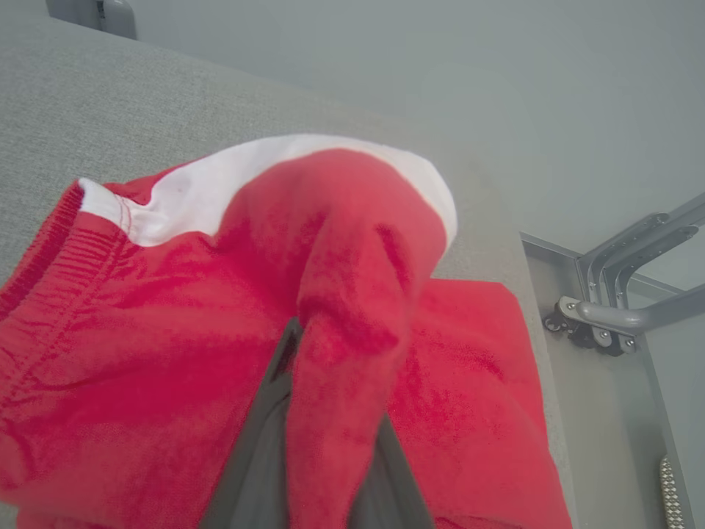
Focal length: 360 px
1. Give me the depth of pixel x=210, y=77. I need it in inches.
10.4 inches
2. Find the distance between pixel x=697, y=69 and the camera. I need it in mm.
489 millimeters
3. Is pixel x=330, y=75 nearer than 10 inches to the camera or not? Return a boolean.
false
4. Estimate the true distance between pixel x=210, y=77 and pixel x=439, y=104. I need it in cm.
41.0 centimeters
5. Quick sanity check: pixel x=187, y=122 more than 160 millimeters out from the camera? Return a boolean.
true
